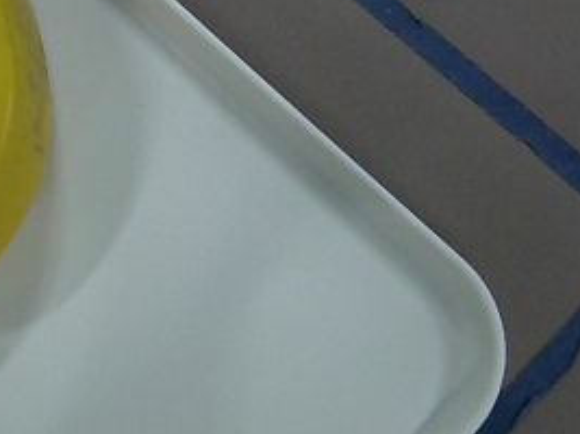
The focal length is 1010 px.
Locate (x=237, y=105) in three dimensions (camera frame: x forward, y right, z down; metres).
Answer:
(0.316, -0.016, -0.035)

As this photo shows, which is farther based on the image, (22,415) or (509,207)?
(509,207)

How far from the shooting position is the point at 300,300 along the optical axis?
0.303 m

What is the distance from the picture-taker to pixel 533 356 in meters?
0.305

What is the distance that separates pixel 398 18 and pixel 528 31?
4.1cm

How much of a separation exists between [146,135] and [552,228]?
0.416 ft

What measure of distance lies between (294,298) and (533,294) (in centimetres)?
7.1

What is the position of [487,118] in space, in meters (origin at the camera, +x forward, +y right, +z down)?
(0.322, 0.061, -0.031)

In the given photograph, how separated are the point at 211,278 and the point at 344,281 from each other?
1.56 inches

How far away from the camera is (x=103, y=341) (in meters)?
0.298

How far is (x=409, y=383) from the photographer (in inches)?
11.69

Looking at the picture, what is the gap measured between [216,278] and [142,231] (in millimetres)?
27

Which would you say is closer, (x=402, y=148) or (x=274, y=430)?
(x=274, y=430)

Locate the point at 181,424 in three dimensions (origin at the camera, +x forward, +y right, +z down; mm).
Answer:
(293, -32, 61)

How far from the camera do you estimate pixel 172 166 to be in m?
0.312

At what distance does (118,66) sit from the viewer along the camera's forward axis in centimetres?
32.0

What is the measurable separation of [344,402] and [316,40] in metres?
0.115

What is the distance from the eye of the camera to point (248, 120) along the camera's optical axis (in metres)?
0.315

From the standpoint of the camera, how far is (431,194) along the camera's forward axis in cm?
31.5

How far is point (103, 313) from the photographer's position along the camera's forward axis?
0.985 feet
